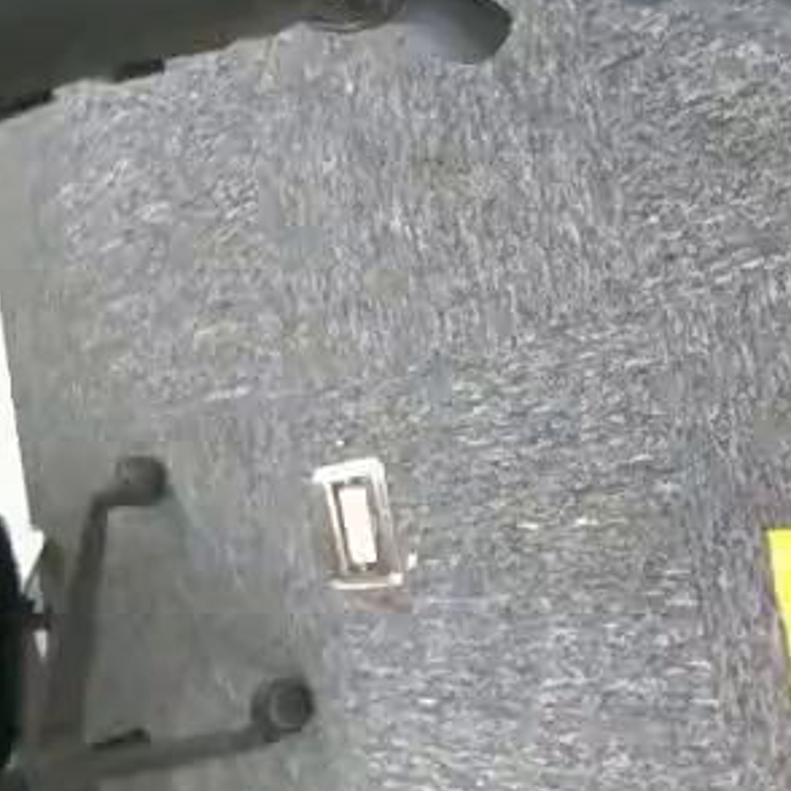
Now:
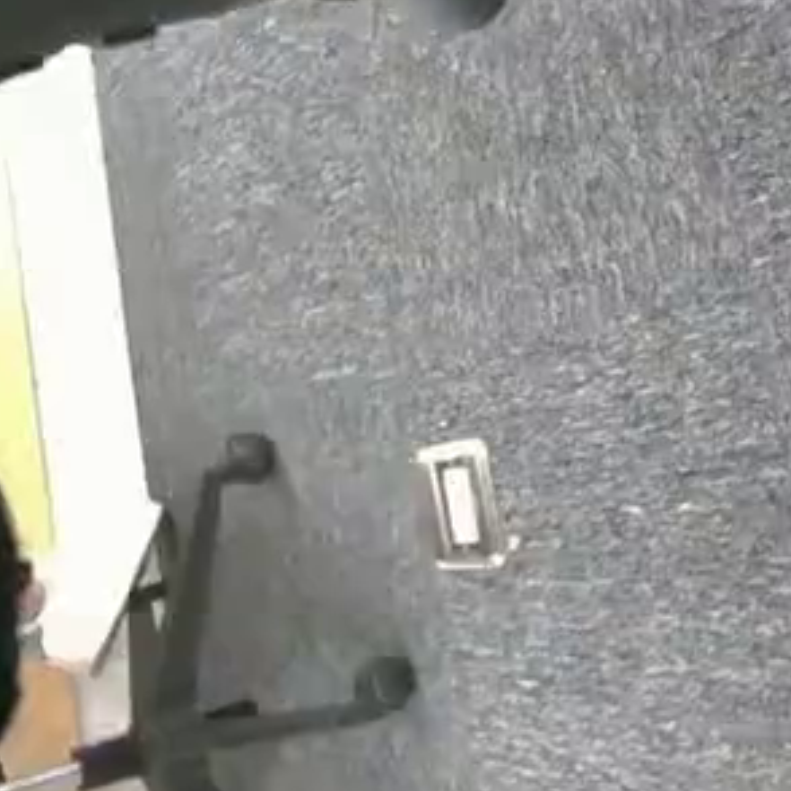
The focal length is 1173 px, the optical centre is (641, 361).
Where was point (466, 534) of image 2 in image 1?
[364, 553]
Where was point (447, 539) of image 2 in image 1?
[344, 559]
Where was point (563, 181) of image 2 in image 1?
[459, 202]
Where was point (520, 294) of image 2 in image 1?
[416, 314]
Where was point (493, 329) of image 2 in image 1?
[389, 348]
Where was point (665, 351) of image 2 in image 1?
[561, 369]
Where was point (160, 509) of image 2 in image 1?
[43, 536]
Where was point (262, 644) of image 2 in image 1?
[153, 671]
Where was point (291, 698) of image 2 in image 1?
[184, 724]
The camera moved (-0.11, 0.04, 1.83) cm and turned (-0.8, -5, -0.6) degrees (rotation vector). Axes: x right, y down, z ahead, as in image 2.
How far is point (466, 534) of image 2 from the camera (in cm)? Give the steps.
Same point in image 1: (364, 553)
Lens distortion: small
Corrected for the turn = (364, 553) rotated by (0.8, 5, 0.6) degrees = (469, 531)
Parallax in x = 469 - 466 = 3 px, too small to triangulate
Depth ≈ 96.5 cm
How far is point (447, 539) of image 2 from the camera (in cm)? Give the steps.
Same point in image 1: (344, 559)
Lens distortion: small
Corrected for the turn = (344, 559) rotated by (0.8, 5, 0.6) degrees = (449, 536)
Parallax in y = 536 - 539 = -3 px, too small to triangulate
Depth ≈ 98.4 cm
